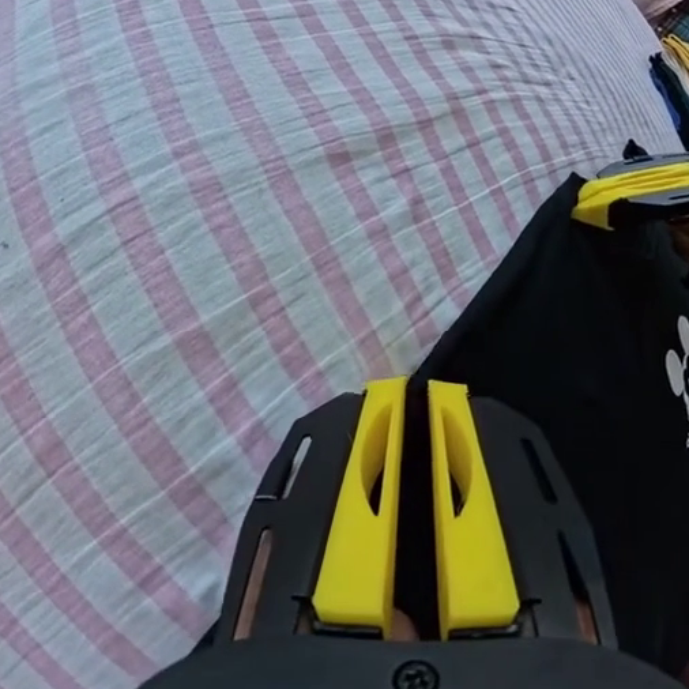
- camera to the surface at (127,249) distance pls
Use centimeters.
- Roughly 13.0 centimeters.
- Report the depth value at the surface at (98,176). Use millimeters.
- The depth is 127 millimeters.
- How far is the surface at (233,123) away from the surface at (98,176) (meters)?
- It comes to 0.061 meters.
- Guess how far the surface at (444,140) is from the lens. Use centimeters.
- About 20.5 centimeters.
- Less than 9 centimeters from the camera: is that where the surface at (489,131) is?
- No
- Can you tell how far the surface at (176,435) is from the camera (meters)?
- It's 0.129 meters away.
